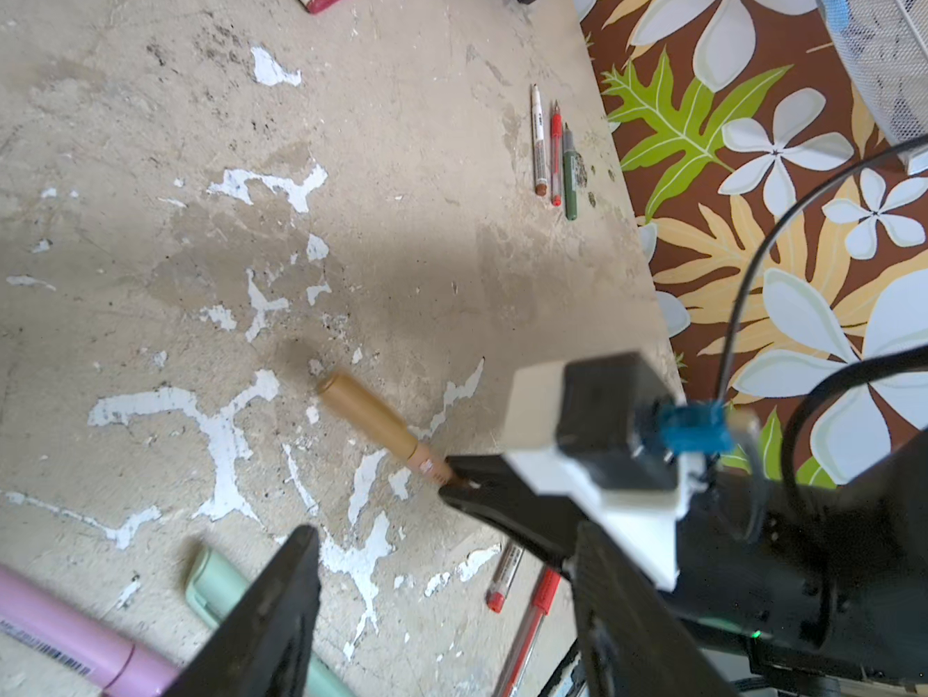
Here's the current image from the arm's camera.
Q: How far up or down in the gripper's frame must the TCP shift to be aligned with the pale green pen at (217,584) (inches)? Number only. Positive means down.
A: 3.3
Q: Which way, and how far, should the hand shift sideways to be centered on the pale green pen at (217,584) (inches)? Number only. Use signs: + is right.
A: -3.4
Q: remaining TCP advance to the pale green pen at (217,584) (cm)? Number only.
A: 4.7
